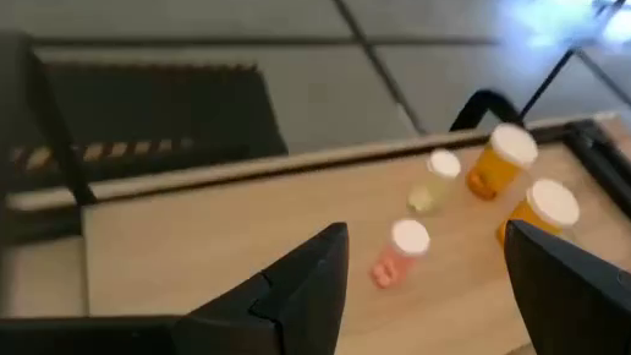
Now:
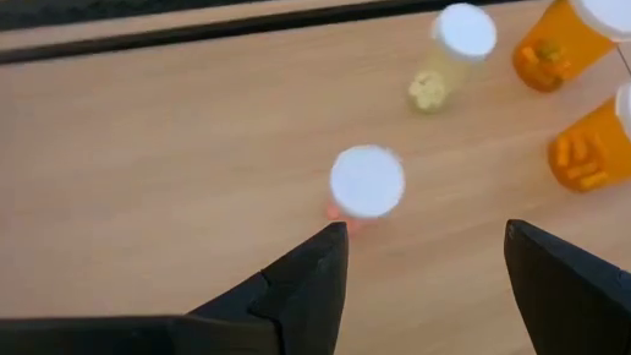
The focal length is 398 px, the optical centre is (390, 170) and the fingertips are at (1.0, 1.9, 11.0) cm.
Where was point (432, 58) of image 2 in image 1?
[426, 180]
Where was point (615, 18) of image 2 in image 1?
[518, 155]
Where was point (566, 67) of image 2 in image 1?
[498, 185]
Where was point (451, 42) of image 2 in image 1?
[439, 170]
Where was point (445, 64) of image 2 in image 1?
[435, 182]
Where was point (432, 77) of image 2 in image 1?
[423, 192]
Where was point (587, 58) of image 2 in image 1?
[508, 178]
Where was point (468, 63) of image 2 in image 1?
[449, 180]
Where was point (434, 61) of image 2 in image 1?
[427, 181]
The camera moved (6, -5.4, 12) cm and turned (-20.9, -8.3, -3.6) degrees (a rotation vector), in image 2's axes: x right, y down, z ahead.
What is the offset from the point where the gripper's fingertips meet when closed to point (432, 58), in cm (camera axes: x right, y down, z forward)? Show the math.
Match in image 1: (426, 180)
Lens distortion: small
Without the rotation = (426, 180) rotated by (20.9, 8.3, 3.6) degrees = (494, 32)
Shift in x = 494 − 432 = 62 px
Pixels from centre = 494 − 390 = 104 px
Depth = (focal length × move right − pixels from centre × move ahead) ÷ shift = (398 × 6 − 104 × 12) ÷ 62 = (2388 − 1248) ÷ 62 = 1140 ÷ 62 = 18.4 cm
Right of the camera = (x − centre x) × depth ÷ focal length = (432 − 390) × 18.4 ÷ 398 = 1.9 cm
Down from the camera = (y − centre y) × depth ÷ focal length = (58 − 170) × 18.4 ÷ 398 = -5.2 cm
Offset = (right, down, depth) − fingertips = (1.9, -5.2, 18.4) − (1.0, 1.9, 11.0) = (0.9, -7.1, 7.4) cm
Between the fingers? no
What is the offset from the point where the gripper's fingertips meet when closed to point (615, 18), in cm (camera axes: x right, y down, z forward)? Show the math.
Match in image 1: (518, 155)
Lens distortion: small, but the point shifts too little to triangulate reliably
Estimated depth ≈ 18.3 cm
Right of the camera ≈ 10.5 cm
Down from the camera ≈ -7.0 cm
Offset = (right, down, depth) − fingertips = (10.5, -7.0, 18.3) − (1.0, 1.9, 11.0) = (9.5, -8.9, 7.3) cm
Between the fingers? no
